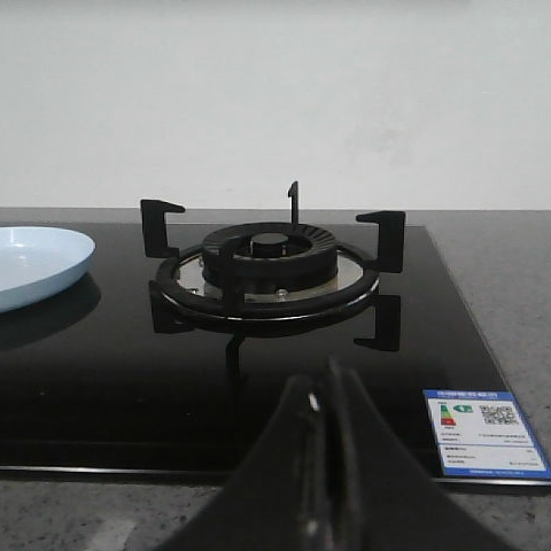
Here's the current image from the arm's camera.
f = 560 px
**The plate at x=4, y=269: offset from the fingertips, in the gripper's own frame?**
26.5 cm left / 10.2 cm down / 34.5 cm forward

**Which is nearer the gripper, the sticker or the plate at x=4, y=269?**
sticker

